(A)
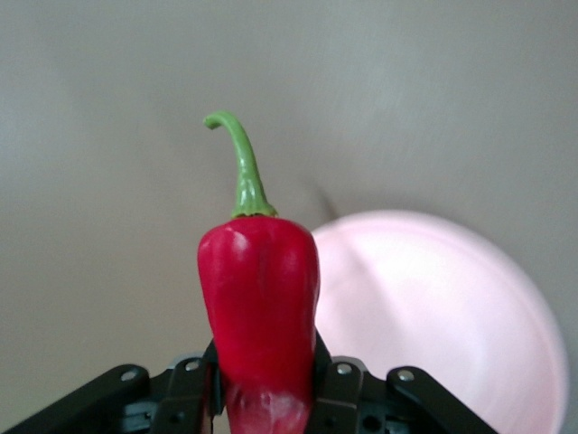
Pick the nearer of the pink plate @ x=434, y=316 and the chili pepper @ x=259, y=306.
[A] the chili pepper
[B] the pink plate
A
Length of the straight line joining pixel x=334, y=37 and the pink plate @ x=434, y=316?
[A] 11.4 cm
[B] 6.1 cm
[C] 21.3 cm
C
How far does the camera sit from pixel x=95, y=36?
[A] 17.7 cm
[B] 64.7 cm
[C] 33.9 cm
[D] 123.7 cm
C
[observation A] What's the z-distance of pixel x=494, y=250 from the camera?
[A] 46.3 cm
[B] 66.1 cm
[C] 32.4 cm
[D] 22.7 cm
D
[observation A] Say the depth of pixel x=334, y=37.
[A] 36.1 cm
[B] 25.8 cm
B
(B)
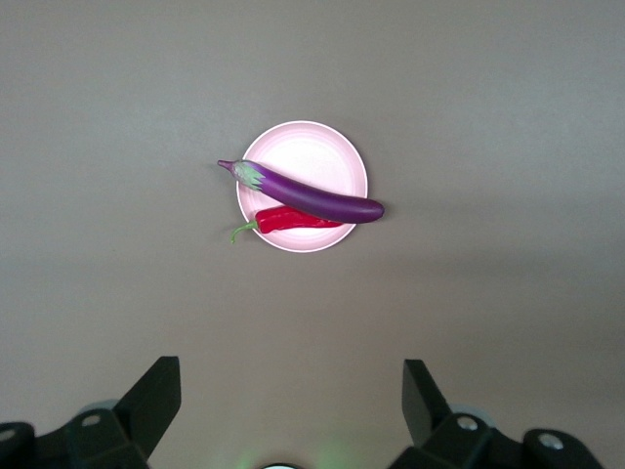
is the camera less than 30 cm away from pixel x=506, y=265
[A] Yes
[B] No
B
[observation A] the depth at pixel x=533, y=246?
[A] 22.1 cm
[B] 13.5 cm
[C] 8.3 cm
A
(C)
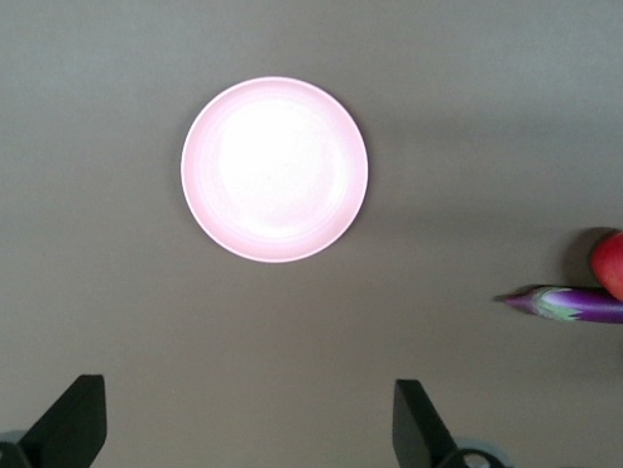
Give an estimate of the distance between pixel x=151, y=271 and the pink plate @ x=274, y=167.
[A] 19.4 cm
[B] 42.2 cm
A
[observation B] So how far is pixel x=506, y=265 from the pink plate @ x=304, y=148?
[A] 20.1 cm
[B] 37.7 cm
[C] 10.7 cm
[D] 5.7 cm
B
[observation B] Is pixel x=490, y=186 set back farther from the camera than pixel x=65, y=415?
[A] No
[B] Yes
A
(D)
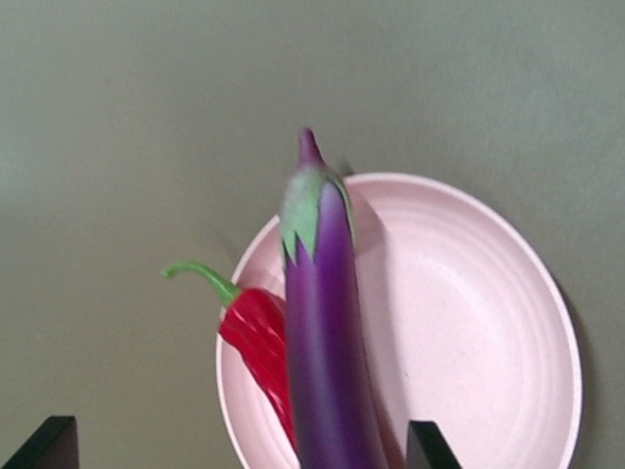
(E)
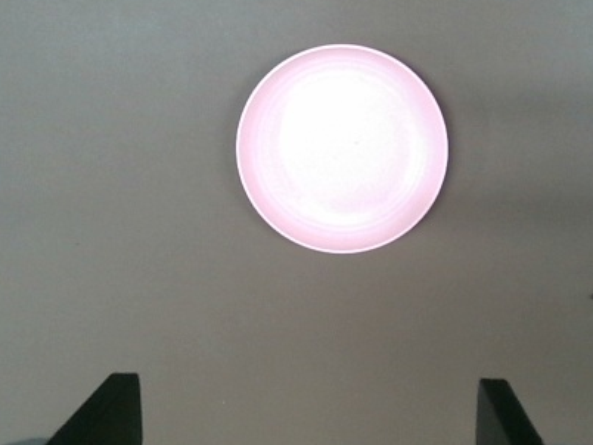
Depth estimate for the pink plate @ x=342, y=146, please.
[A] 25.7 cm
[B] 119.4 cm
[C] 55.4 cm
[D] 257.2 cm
C
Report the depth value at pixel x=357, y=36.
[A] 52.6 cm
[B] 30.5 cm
A
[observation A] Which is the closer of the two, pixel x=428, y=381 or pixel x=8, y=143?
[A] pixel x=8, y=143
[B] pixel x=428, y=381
B
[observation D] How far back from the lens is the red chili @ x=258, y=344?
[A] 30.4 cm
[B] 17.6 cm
A
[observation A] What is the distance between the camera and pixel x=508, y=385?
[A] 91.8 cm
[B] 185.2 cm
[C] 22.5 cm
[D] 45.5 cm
C
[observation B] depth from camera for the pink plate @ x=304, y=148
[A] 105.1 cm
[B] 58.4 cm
B
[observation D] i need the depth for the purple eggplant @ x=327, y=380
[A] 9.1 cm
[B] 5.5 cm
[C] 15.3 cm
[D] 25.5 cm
D
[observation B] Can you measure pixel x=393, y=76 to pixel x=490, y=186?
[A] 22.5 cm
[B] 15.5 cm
A
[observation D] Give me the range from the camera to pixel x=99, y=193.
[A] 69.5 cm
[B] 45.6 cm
B
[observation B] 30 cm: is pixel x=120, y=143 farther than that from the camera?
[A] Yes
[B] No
A
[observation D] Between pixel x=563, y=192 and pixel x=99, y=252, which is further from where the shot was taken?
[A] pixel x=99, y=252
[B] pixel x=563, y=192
A
